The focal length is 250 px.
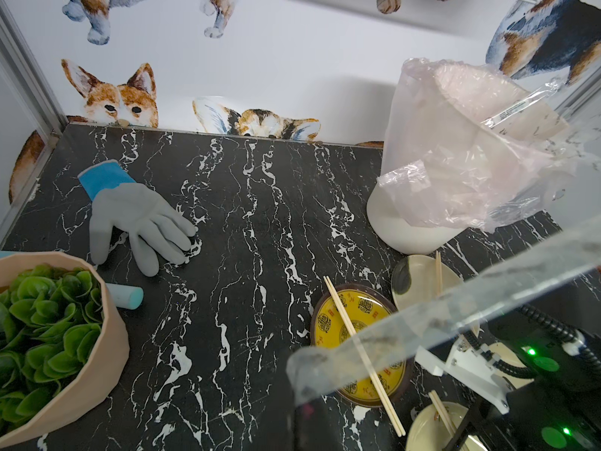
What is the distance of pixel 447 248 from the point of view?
508 mm

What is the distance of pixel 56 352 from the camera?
0.194m

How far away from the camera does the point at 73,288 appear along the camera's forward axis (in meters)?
0.222

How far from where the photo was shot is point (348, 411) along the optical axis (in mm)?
315

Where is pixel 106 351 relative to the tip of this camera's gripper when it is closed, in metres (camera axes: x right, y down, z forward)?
(-0.168, 0.055, 0.123)

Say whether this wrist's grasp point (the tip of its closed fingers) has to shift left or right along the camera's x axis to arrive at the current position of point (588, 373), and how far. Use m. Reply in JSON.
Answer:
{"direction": "right", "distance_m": 0.196}

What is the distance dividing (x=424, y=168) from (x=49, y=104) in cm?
64.2

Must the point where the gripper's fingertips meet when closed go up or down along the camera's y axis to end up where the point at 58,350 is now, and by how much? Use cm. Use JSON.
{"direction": "down", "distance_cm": 4.4}

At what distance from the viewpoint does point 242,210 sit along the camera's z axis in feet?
1.461

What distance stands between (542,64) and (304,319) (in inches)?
29.81

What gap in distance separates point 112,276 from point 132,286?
0.173ft

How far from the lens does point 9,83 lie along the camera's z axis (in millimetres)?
397

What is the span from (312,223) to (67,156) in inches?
17.25

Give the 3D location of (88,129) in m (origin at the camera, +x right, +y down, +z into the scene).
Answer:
(-0.400, -0.171, 0.464)

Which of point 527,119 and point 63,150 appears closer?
point 527,119

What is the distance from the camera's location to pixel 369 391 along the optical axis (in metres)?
0.325

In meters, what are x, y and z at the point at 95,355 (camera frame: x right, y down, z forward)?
(-0.162, 0.097, 0.198)

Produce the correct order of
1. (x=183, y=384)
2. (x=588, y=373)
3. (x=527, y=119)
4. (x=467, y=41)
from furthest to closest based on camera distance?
(x=467, y=41) > (x=527, y=119) > (x=183, y=384) > (x=588, y=373)

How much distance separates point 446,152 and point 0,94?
67.4 centimetres

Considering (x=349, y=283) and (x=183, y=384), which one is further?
(x=349, y=283)

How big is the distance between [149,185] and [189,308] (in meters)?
0.221

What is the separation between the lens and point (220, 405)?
11.48 inches

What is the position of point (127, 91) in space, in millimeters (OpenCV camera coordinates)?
(-334, -242, 475)

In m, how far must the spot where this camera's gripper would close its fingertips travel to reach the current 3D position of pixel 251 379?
0.258

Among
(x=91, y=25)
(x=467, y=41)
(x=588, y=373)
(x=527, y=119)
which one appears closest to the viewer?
(x=588, y=373)

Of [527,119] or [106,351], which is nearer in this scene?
[106,351]

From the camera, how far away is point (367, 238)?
18.68 inches
